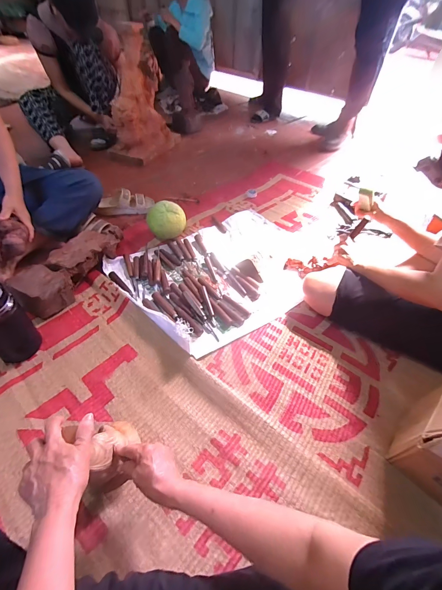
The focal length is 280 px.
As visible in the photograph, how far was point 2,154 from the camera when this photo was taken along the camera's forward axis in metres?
0.835

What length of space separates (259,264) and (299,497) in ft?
2.033

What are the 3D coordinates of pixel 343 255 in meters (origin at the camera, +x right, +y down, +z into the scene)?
(0.352, -0.113, 0.820)

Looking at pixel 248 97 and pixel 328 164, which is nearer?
pixel 328 164

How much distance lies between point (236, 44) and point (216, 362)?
2504mm

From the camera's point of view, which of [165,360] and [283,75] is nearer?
[165,360]

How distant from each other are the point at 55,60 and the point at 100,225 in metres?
0.942

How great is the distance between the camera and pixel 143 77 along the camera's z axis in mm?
1316

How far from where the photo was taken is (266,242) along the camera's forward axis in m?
1.068

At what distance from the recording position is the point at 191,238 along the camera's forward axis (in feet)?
3.493

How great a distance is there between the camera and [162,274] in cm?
92.2

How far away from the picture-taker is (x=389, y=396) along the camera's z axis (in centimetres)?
68.9

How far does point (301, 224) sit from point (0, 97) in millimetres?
2119

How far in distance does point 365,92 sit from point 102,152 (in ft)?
4.719

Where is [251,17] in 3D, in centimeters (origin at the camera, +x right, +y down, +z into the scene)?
(20.7, -189.6, 195.0)

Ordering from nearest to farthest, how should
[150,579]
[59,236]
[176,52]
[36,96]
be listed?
[150,579]
[59,236]
[36,96]
[176,52]

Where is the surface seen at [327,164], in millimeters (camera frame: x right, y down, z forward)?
(602, -738, 1618)

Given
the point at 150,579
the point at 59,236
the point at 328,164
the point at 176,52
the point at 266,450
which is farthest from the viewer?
the point at 176,52

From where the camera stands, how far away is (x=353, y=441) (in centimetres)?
62.3

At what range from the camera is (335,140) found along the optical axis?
5.683 feet

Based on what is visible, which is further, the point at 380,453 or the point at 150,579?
the point at 380,453

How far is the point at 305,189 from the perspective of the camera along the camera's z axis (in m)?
1.362

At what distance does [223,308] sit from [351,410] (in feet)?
1.355
